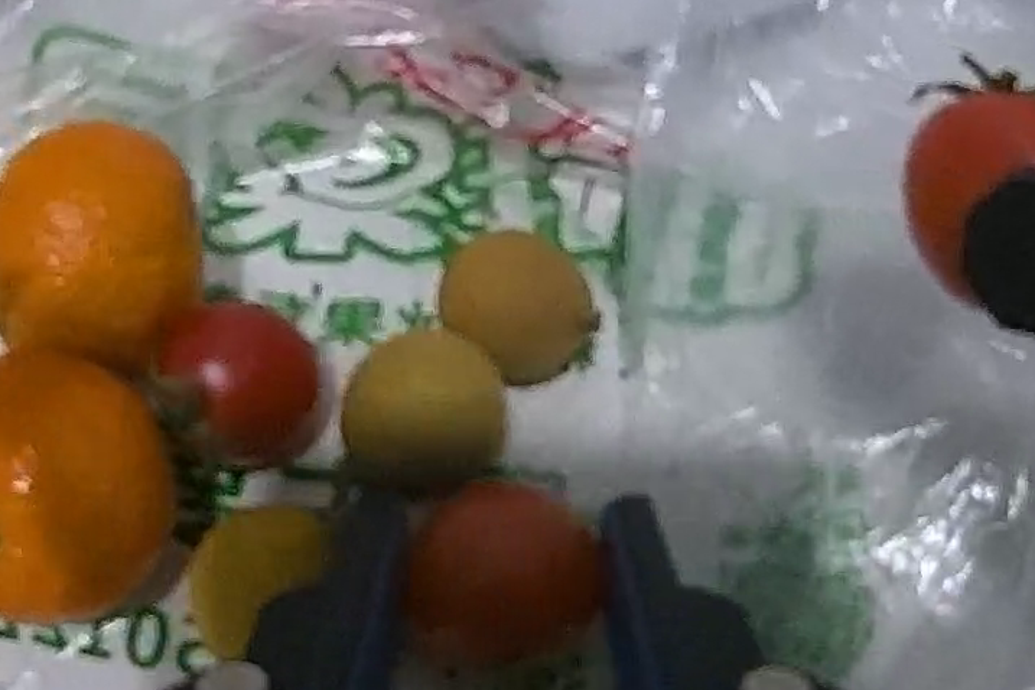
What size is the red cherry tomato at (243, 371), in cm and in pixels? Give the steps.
True size ≈ 2.8 cm
Edge pixels: (199, 305), (298, 454)
Size in the image = sqrt((298 - 199)^2 + (454 - 305)^2) = 179 px
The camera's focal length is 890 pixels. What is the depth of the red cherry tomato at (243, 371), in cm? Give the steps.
Distance from the camera = focal length * true size / size in the image = 890 * 2.8 / 179 = 13.9 cm
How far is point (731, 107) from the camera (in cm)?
17.2
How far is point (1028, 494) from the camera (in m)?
0.134
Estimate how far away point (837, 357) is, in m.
0.154
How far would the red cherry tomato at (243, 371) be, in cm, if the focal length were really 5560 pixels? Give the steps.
Distance from the camera = focal length * true size / size in the image = 5560 * 2.8 / 179 = 87.0 cm
